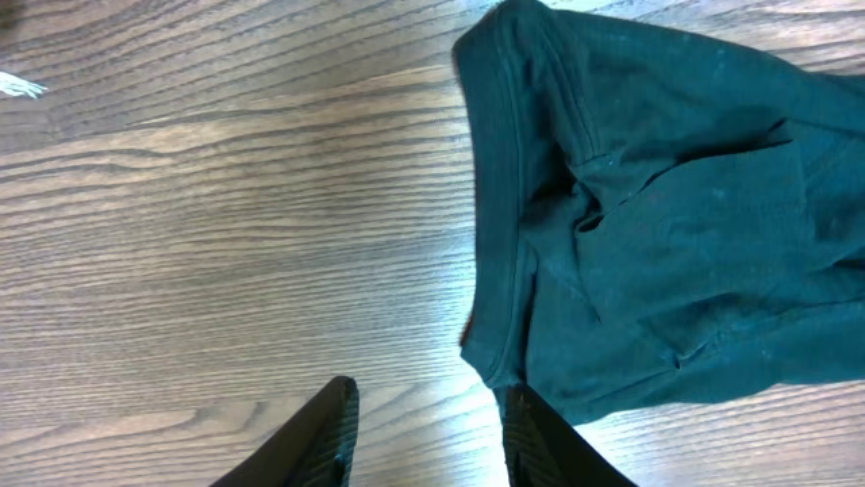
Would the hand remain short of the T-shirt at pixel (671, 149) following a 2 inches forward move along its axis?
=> yes
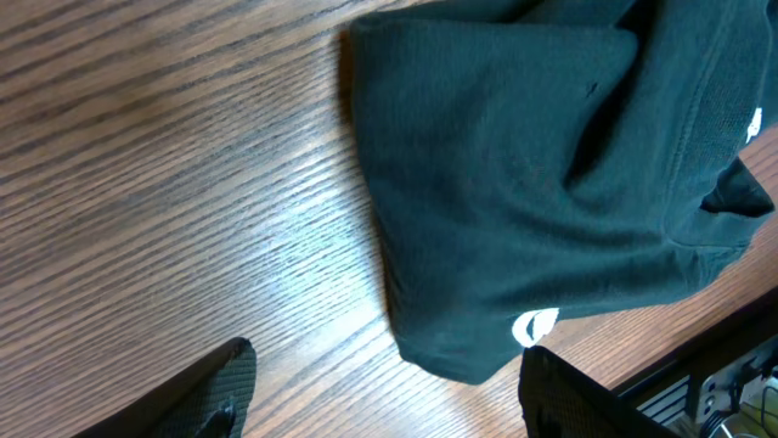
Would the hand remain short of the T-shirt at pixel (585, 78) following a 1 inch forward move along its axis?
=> yes
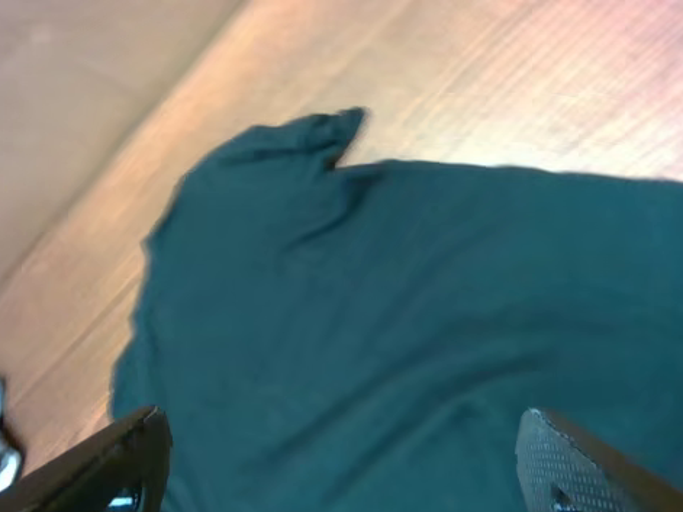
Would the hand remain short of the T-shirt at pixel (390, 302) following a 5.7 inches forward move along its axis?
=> yes
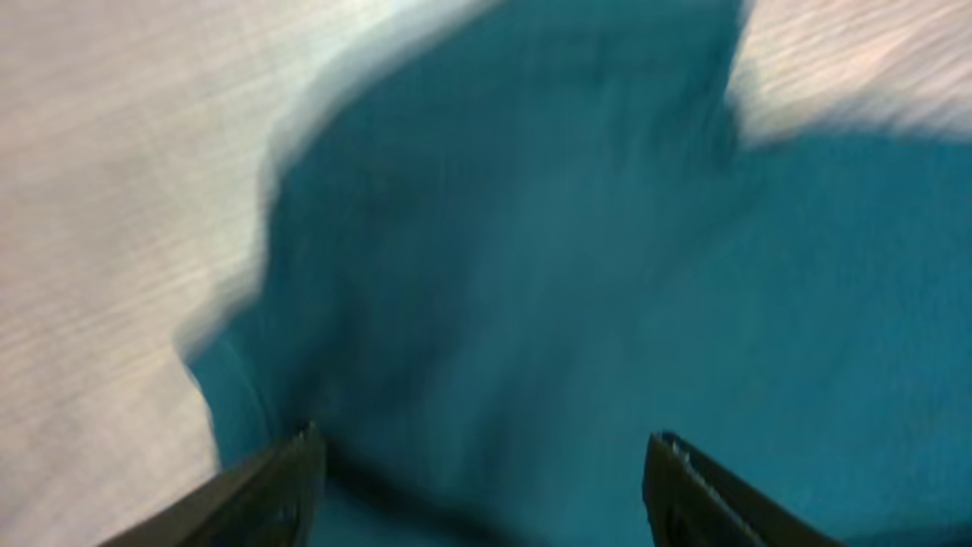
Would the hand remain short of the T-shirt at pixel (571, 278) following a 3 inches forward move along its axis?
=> yes
